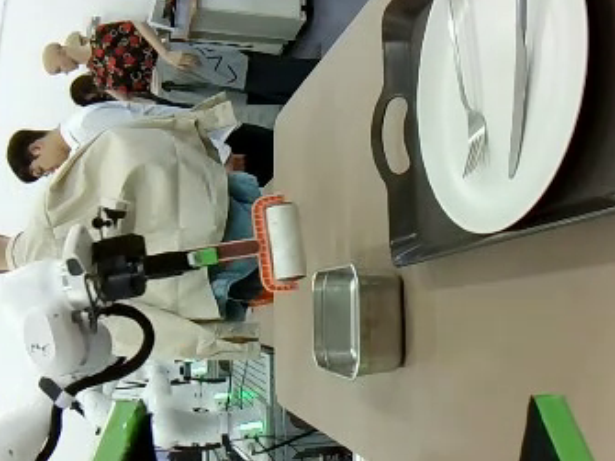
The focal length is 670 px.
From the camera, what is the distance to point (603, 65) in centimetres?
39.8

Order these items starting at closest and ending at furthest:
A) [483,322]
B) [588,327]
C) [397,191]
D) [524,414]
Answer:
[588,327]
[524,414]
[483,322]
[397,191]

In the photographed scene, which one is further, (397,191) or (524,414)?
(397,191)

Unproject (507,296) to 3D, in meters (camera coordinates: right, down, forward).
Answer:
(0.160, 0.053, 0.516)

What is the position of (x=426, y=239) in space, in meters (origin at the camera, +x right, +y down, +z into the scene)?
(0.118, 0.009, 0.654)

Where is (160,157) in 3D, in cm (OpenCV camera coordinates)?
(-43.8, -21.8, 194.7)

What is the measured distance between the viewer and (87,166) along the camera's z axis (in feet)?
6.405

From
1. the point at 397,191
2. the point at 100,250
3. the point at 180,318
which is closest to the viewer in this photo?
the point at 397,191

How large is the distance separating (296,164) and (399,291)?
536 millimetres

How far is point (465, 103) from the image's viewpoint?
0.542m

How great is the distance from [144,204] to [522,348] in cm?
158.0

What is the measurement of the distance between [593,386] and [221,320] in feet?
5.152

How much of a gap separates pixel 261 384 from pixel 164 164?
927 millimetres

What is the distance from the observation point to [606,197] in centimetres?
39.1

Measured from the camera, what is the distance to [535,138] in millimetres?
454

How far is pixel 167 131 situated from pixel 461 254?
1558mm

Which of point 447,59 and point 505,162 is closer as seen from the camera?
point 505,162

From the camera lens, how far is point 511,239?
1.616 feet

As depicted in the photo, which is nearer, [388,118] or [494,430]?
[494,430]

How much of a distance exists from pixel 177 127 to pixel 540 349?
1714 mm

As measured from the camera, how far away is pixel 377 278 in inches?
27.69

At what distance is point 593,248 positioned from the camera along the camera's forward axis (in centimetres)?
41.1

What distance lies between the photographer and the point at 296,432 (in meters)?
2.224
